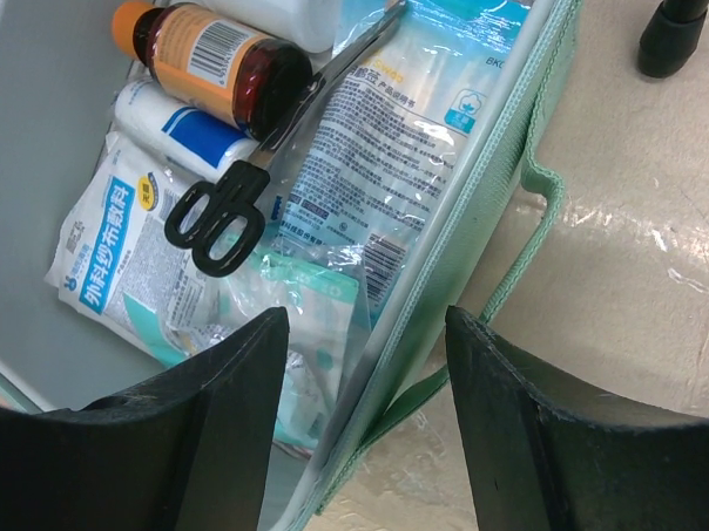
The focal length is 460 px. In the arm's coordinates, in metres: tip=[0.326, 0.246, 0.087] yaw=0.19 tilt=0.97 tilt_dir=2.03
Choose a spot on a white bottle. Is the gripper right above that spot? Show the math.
White bottle: pixel (295, 8)
Spot straight below the gripper: (421, 307)
Gap right in the picture ≈ -0.036 m
Gap up in the picture ≈ 0.121 m
Picture right, in the arm's axes = (cos(yaw), sin(yaw)) = (cos(0.19), sin(0.19)) = (0.982, 0.189)
Picture up, in the arm's axes = (-sin(yaw), cos(yaw)) = (-0.189, 0.982)
Move = gap right * picture right + gap up * picture up = -0.036 * (0.982, 0.189) + 0.121 * (-0.189, 0.982) = (-0.058, 0.112) m
Goal = tip + move = (0.326, 0.246) + (-0.058, 0.112) = (0.268, 0.358) m
Length of the move = sqrt((-0.058)^2 + 0.112^2) = 0.126 m
Lined up (within 0.02 m)? 0.126 >= 0.02, so no
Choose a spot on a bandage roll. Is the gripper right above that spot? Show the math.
Bandage roll: pixel (173, 129)
Spot straight below the gripper: (421, 307)
Gap right in the picture ≈ -0.107 m
Gap up in the picture ≈ 0.084 m
Picture right, in the arm's axes = (cos(yaw), sin(yaw)) = (cos(0.19), sin(0.19)) = (0.982, 0.189)
Picture up, in the arm's axes = (-sin(yaw), cos(yaw)) = (-0.189, 0.982)
Move = gap right * picture right + gap up * picture up = -0.107 * (0.982, 0.189) + 0.084 * (-0.189, 0.982) = (-0.121, 0.062) m
Goal = tip + move = (0.326, 0.246) + (-0.121, 0.062) = (0.205, 0.308) m
Length of the move = sqrt((-0.121)^2 + 0.062^2) = 0.136 m
Lined up (within 0.02 m)? 0.136 >= 0.02, so no
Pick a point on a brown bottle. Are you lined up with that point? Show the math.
Brown bottle: pixel (243, 74)
Spot straight below the gripper: (421, 307)
Gap right in the picture ≈ -0.059 m
Gap up in the picture ≈ 0.096 m
Picture right, in the arm's axes = (cos(yaw), sin(yaw)) = (cos(0.19), sin(0.19)) = (0.982, 0.189)
Picture up, in the arm's axes = (-sin(yaw), cos(yaw)) = (-0.189, 0.982)
Move = gap right * picture right + gap up * picture up = -0.059 * (0.982, 0.189) + 0.096 * (-0.189, 0.982) = (-0.076, 0.083) m
Goal = tip + move = (0.326, 0.246) + (-0.076, 0.083) = (0.250, 0.329) m
Length of the move = sqrt((-0.076)^2 + 0.083^2) = 0.113 m
Lined up (within 0.02 m)? 0.113 >= 0.02, so no
